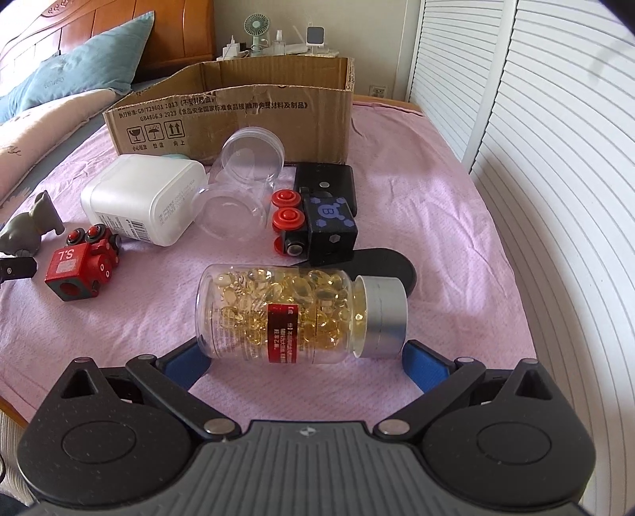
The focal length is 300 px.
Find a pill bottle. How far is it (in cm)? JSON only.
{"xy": [254, 312], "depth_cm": 12.3}
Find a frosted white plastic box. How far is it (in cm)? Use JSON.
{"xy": [142, 196], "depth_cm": 15.8}
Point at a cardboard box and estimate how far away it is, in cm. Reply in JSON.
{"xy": [301, 97], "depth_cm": 21.1}
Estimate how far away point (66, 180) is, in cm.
27.7
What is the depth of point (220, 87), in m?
0.409
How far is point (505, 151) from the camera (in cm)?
43.3
